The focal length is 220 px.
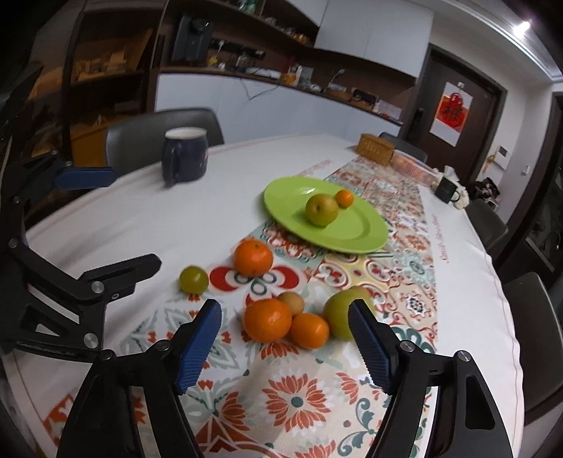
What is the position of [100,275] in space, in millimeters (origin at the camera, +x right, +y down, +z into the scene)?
(-95, 17, 81)

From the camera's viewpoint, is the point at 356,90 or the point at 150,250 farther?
the point at 356,90

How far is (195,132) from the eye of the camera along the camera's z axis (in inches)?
13.65

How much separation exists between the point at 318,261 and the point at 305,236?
0.036 metres

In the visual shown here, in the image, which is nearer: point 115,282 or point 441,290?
point 115,282

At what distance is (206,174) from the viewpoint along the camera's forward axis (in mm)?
394

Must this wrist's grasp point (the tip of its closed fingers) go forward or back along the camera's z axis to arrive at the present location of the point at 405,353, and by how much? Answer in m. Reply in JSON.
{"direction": "back", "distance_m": 0.061}

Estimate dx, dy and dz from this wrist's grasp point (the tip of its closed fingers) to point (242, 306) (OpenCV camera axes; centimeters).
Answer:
(-4.2, 2.5, 7.3)

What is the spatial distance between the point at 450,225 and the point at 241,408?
28.27 inches

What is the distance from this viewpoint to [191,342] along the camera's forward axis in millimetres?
77

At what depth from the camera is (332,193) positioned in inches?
16.50

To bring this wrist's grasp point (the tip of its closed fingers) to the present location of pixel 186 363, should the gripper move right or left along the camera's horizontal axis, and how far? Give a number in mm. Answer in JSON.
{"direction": "left", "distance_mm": 39}

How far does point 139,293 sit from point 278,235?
0.191 meters

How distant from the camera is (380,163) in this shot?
0.847 metres

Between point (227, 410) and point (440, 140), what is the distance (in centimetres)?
260.3

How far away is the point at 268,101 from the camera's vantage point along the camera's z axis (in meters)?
1.291

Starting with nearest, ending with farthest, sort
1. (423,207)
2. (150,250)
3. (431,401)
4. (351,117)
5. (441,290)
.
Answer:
(431,401)
(150,250)
(441,290)
(423,207)
(351,117)

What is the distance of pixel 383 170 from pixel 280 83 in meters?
1.081

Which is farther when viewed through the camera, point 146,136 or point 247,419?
point 146,136

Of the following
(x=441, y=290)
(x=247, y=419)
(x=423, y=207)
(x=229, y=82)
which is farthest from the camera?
(x=229, y=82)

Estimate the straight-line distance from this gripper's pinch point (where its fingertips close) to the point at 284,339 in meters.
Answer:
0.076

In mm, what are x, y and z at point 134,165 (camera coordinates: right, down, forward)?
(-333, -172, 375)

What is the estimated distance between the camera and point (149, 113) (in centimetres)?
38.8

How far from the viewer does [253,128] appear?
1.333 metres

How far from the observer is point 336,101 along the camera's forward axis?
1.661 meters

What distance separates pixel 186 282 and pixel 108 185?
0.115 meters

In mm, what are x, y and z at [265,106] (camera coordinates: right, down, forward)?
(-131, -949, 1304)
